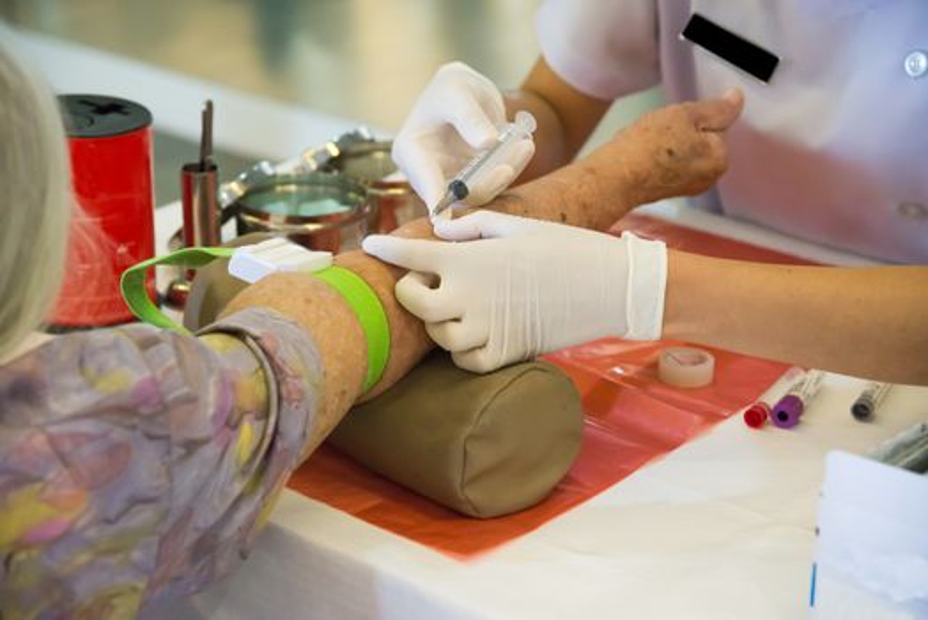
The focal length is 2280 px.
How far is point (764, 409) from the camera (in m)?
1.330
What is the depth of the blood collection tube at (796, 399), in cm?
130.2
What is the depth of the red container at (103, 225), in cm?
137.1
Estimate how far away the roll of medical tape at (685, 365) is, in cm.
134.2
